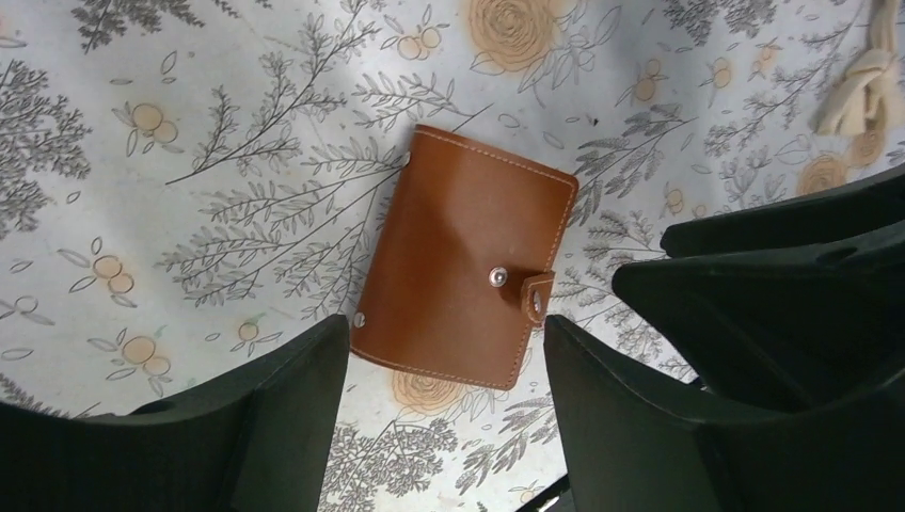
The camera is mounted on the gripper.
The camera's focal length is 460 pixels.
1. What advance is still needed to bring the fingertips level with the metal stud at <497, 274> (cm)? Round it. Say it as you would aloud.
Four centimetres.
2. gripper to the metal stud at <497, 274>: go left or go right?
Right.
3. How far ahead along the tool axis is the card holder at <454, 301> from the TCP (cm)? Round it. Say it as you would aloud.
Three centimetres.
